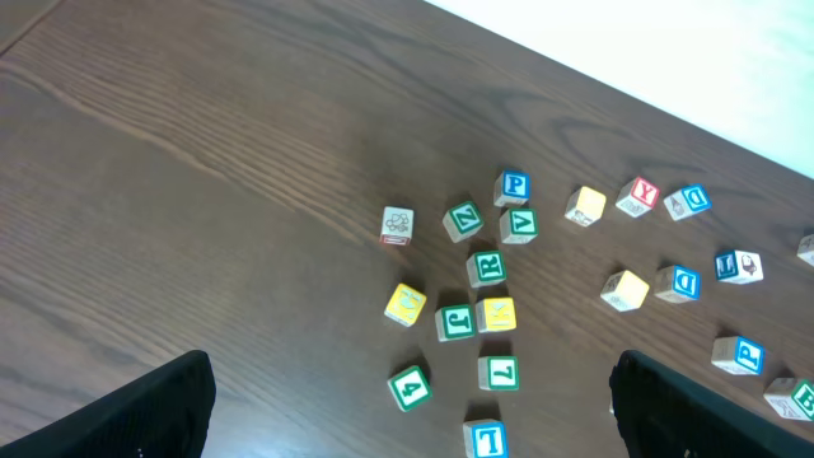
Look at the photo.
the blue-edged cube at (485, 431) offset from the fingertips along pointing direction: 0.180 m.
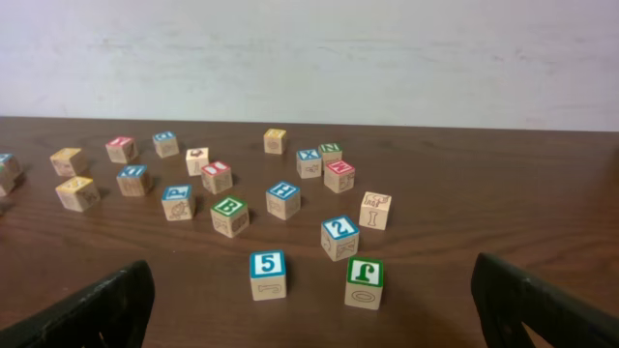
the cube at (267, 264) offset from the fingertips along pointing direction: 0.146 m.
